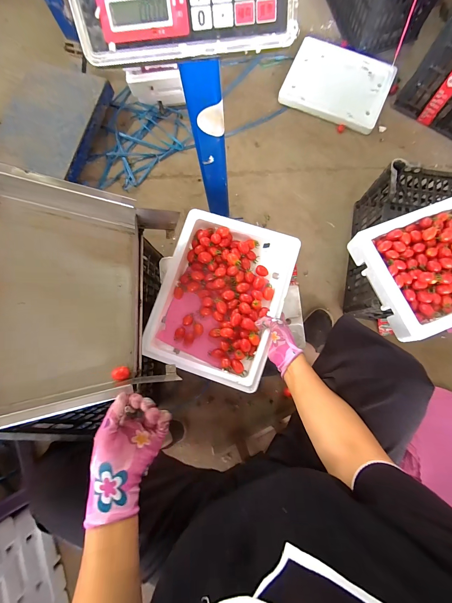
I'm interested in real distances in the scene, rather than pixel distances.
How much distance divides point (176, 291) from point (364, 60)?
3.484 feet

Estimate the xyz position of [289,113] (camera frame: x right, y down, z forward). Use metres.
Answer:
(0.226, -0.666, 0.916)

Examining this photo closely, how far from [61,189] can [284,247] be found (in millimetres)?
440

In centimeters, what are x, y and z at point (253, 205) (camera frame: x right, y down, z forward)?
(9.5, -32.6, 88.2)

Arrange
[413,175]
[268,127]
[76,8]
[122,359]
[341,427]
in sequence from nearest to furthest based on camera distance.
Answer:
[76,8] → [341,427] → [122,359] → [413,175] → [268,127]

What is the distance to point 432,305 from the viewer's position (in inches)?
22.25

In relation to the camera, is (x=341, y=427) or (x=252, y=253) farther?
(x=252, y=253)

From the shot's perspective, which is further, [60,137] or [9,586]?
[60,137]

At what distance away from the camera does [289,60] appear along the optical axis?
919 millimetres

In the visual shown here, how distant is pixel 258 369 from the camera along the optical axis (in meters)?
0.54

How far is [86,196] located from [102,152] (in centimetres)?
63.8

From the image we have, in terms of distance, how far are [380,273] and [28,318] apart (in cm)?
71.5

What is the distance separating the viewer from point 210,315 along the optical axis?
593 mm

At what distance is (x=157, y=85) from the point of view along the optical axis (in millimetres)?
872

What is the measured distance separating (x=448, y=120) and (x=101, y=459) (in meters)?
1.27

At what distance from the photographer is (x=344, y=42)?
92.5cm

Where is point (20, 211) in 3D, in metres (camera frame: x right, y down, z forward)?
(-0.372, -0.163, 0.468)

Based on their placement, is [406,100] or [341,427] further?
[406,100]

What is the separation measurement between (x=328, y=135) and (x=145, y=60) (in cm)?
81.2

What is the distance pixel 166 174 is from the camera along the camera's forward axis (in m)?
0.93

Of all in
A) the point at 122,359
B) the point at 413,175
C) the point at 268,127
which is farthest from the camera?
the point at 268,127

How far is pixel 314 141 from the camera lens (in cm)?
90.8

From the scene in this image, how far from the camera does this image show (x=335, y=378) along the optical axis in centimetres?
43.2
